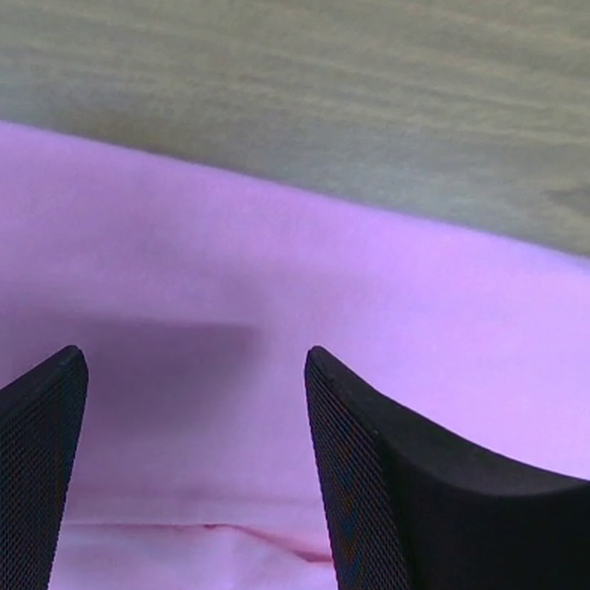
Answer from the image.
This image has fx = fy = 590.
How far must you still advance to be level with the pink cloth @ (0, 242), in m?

That'd be 0.022 meters.

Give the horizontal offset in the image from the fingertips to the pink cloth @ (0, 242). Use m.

0.048 meters left to line up with the pink cloth @ (0, 242).

